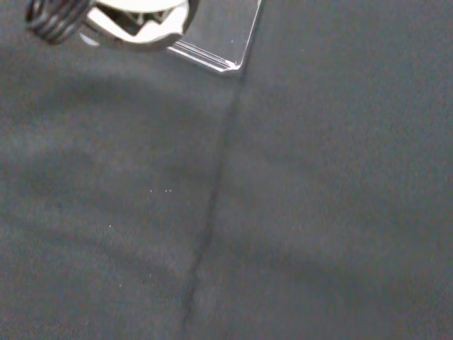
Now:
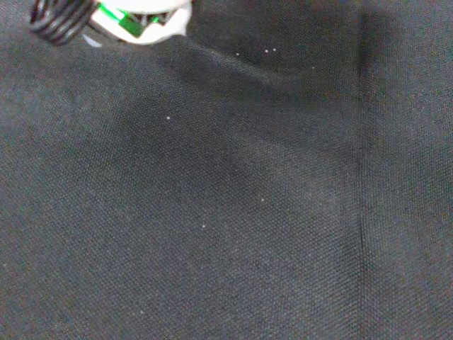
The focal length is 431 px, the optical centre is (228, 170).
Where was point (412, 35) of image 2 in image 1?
[241, 186]
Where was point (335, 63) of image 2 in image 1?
[199, 198]
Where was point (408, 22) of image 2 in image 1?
[241, 178]
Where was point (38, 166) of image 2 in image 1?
[39, 244]
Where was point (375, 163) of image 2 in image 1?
[206, 256]
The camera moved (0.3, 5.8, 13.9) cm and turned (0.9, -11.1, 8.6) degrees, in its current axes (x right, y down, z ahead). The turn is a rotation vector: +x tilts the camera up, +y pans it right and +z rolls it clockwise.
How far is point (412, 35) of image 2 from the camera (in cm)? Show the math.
Same point in image 1: (241, 186)
Lens distortion: small
With the camera's turn undone = (241, 186) rotated by (-0.9, 11.1, -8.6) degrees = (329, 185)
Shift in y = 185 - 35 = 150 px
Pixels from centre = 185 - 170 = 15 px
Depth = (focal length × move down - pixels from centre × move ahead) / shift = (431 × 5.8 - 15 × 13.9) / 150 = (2499.8 - 208.5) / 150 = 2291.3 / 150 = 15.3 cm
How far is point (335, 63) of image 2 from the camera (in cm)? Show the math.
Same point in image 1: (199, 198)
Lens distortion: small
With the camera's turn undone = (199, 198) rotated by (-0.9, 11.1, -8.6) degrees = (288, 203)
Shift in y = 203 - 63 = 140 px
Pixels from centre = 203 - 170 = 33 px
Depth = (focal length × move down - pixels from centre × move ahead) / shift = (431 × 5.8 - 33 × 13.9) / 140 = (2499.8 - 458.7) / 140 = 2041.1 / 140 = 14.6 cm
